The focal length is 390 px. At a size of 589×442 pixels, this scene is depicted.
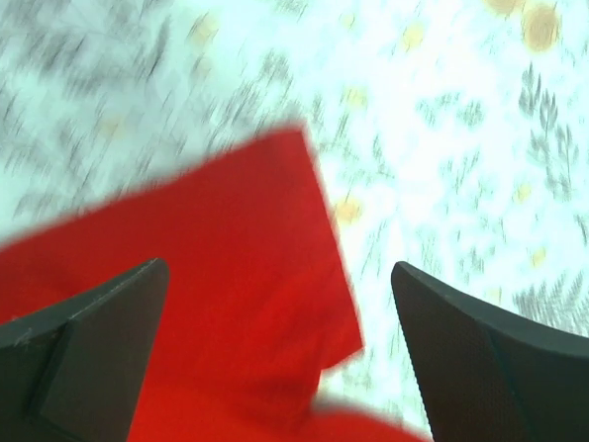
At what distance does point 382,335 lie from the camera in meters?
0.27

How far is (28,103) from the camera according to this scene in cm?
17.6

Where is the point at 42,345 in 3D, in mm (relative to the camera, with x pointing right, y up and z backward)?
(-47, -23, -70)

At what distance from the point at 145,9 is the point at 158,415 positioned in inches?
9.26

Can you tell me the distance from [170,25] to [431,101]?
15.0cm

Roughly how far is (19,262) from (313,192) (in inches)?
6.38

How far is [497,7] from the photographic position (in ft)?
0.74

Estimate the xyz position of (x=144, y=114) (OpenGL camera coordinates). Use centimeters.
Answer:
(-7.5, 5.3, -19.1)

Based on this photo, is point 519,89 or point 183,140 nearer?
point 183,140

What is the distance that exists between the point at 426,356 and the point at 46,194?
0.614 ft

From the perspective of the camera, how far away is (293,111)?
8.30 inches

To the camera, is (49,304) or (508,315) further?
(49,304)

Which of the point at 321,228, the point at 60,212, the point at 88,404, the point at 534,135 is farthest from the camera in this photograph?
the point at 534,135

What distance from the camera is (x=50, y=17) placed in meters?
0.17

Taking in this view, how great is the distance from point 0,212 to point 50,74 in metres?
0.07

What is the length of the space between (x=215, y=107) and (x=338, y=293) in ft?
0.45

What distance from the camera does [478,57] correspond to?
9.13 inches

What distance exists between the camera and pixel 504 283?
0.946 ft

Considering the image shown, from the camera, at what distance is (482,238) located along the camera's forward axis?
0.27 m

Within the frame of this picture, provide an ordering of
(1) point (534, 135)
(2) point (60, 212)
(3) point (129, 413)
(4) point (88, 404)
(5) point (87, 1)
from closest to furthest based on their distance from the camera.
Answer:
(4) point (88, 404) → (3) point (129, 413) → (5) point (87, 1) → (2) point (60, 212) → (1) point (534, 135)

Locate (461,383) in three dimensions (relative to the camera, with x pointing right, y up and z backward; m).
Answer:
(0.039, -0.038, -0.092)

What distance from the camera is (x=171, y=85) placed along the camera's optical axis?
0.19 metres

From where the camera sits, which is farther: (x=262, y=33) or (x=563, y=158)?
(x=563, y=158)
